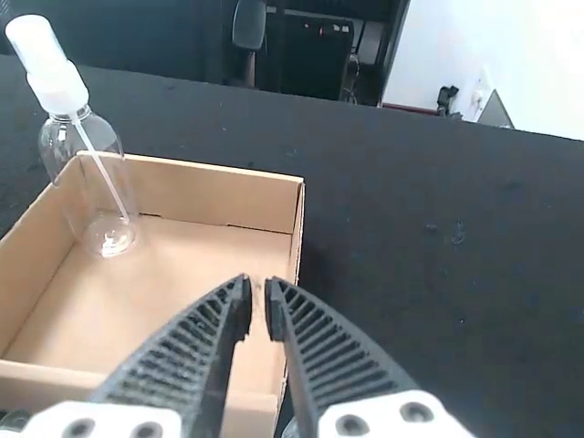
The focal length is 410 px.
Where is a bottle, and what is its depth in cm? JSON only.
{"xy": [76, 136], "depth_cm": 21.6}
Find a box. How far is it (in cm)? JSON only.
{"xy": [78, 310], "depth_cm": 24.9}
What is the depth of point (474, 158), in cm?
38.7
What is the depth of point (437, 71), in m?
1.59
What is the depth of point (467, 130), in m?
0.42
